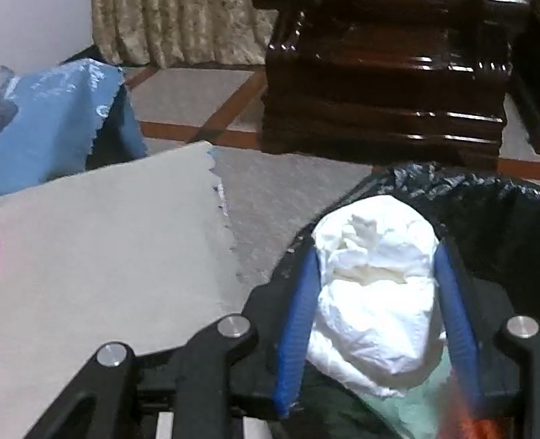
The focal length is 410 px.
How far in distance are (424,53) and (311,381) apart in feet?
3.879

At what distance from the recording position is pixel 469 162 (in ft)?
3.896

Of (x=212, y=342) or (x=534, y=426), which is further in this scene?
(x=212, y=342)

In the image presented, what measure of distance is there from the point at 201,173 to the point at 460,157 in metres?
0.995

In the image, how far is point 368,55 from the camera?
1.170 metres

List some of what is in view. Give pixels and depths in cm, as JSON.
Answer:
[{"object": "black-lined bin", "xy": [537, 253], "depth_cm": 34.5}]

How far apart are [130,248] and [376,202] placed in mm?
351

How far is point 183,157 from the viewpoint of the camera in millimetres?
543

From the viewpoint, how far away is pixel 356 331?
10.7 cm

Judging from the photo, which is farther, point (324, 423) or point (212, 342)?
point (324, 423)

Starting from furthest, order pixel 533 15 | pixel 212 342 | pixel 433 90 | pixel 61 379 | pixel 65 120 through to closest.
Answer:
pixel 533 15
pixel 433 90
pixel 65 120
pixel 61 379
pixel 212 342

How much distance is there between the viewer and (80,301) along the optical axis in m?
0.368

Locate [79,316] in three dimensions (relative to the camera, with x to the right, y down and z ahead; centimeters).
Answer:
(-18.4, 9.5, 35.5)

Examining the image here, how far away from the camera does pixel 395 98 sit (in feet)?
3.818

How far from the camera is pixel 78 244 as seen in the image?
1.406 ft

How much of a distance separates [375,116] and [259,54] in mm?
1143

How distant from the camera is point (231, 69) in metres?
2.141

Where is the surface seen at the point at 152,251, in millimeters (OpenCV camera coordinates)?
(-122, 35, 412)
